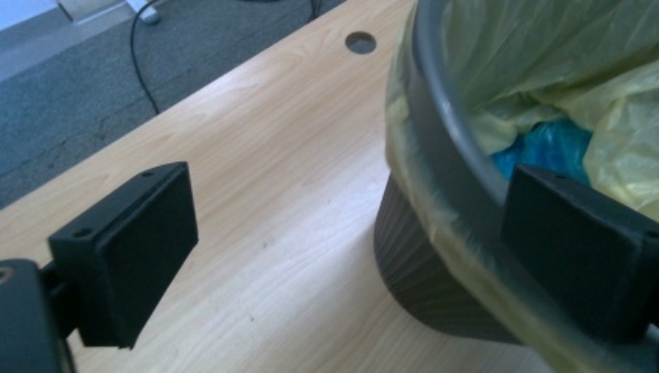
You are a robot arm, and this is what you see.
Q: Given the bin at x=434, y=156 and the wooden table at x=257, y=156, return the one closer to the camera. Reply in plain English.
A: The bin is the nearer one.
Q: The yellow bag at x=560, y=70 — depth? Round it. Reply in plain English.
A: Roughly 26 centimetres from the viewpoint.
Q: Find the real distance, not the image one, between the spot at x=226, y=294 and the bin at x=434, y=156. Round it. Reply in plain English.
A: It comes to 30 centimetres.
